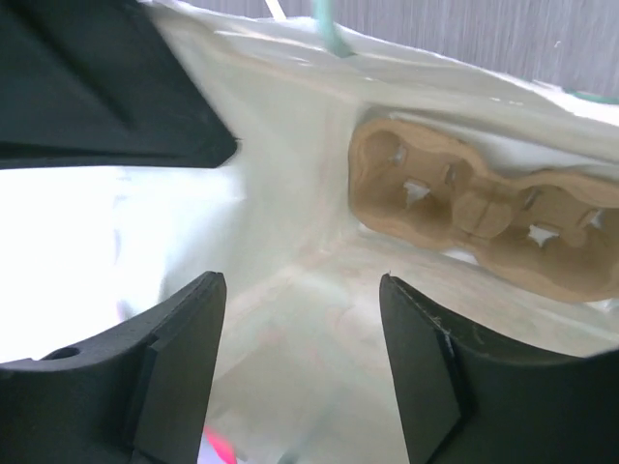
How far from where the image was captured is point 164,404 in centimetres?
8.6

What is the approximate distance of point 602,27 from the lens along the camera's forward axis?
26.4 centimetres

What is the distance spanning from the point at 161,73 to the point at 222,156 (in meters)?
0.035

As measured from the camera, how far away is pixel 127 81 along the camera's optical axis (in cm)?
10.1

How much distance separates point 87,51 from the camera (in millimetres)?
92

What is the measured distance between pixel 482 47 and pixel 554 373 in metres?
0.340

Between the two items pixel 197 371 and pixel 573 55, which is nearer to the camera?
pixel 197 371

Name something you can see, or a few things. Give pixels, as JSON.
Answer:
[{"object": "beige moulded-pulp cup carrier", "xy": [473, 217]}]

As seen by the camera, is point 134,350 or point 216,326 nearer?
point 134,350

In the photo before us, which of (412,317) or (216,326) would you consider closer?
(412,317)

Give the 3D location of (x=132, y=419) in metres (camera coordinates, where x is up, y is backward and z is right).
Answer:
(-0.034, -0.070, -0.033)

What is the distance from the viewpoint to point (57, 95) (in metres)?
0.093

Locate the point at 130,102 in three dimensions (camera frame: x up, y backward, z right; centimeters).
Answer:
(3.6, -10.5, -5.0)

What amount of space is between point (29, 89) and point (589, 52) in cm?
33.8

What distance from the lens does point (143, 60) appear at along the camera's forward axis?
0.331 ft

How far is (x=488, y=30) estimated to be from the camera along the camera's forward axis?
309 millimetres

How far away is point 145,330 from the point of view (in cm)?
8.7
